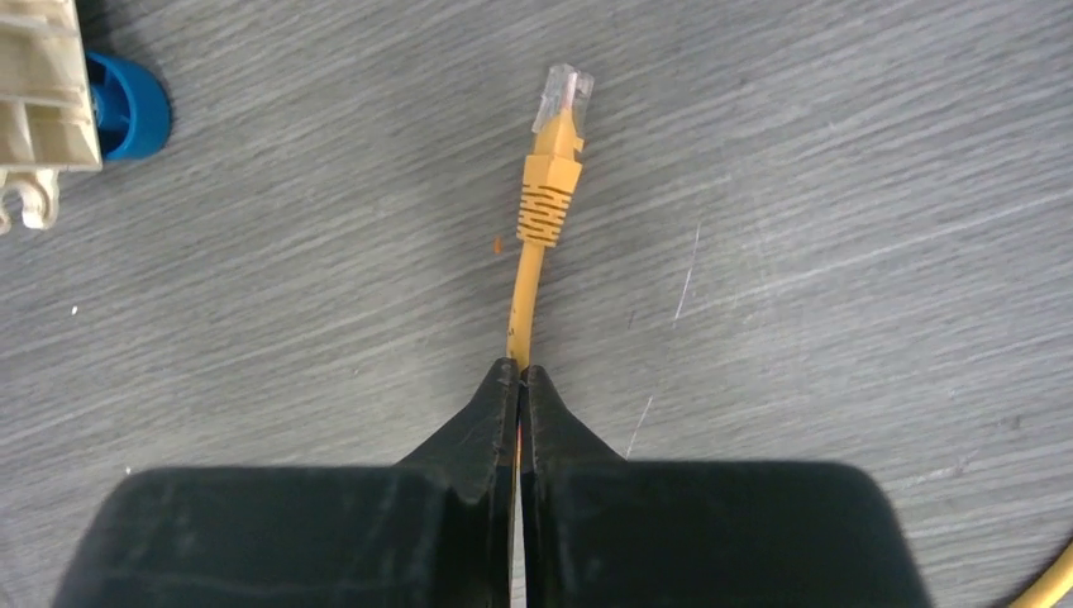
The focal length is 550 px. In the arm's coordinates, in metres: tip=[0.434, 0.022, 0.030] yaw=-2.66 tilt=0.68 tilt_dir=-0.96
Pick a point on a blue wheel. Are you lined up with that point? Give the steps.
Blue wheel: at (125, 107)
Going straight down, the gripper lands at: (524, 361)
Gap right in the picture ≈ -0.105 m
Gap up in the picture ≈ 0.072 m
Picture right, in the arm's axes = (cos(yaw), sin(yaw)) = (cos(-2.66), sin(-2.66)) = (-0.886, -0.463)
Picture up, in the arm's axes = (-sin(yaw), cos(yaw)) = (0.463, -0.886)
Move = gap right × picture right + gap up × picture up = -0.105 × (-0.886, -0.463) + 0.072 × (0.463, -0.886) = (0.126, -0.015) m
Goal = tip + move = (0.434, 0.022) + (0.126, -0.015) = (0.560, 0.007) m
Length of the move = √(0.126² + (-0.015)²) = 0.127 m
Lined up (within 0.02 m)? 0.127 ≥ 0.02, so no
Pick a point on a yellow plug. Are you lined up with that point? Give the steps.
Yellow plug: at (553, 158)
Going straight down, the gripper lands at: (524, 361)
Gap right in the picture ≈ 0.009 m
Gap up in the picture ≈ 0.056 m
Picture right, in the arm's axes = (cos(yaw), sin(yaw)) = (cos(-2.66), sin(-2.66)) = (-0.886, -0.463)
Picture up, in the arm's axes = (-sin(yaw), cos(yaw)) = (0.463, -0.886)
Move = gap right × picture right + gap up × picture up = 0.009 × (-0.886, -0.463) + 0.056 × (0.463, -0.886) = (0.018, -0.054) m
Goal = tip + move = (0.434, 0.022) + (0.018, -0.054) = (0.452, -0.032) m
Length of the move = √(0.018² + (-0.054)²) = 0.057 m
Lined up (within 0.02 m)? 0.057 ≥ 0.02, so no
